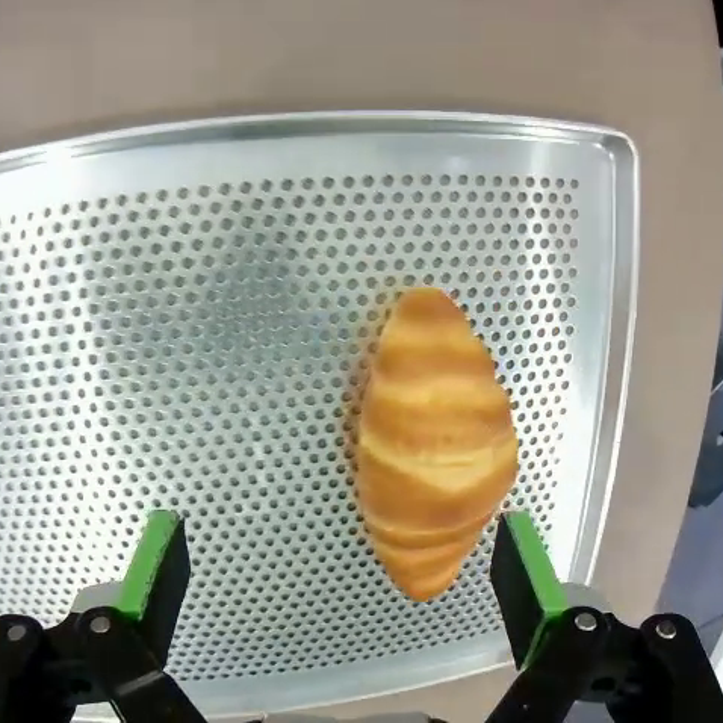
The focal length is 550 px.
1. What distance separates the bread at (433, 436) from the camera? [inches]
8.0in.
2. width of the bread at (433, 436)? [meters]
0.067m.
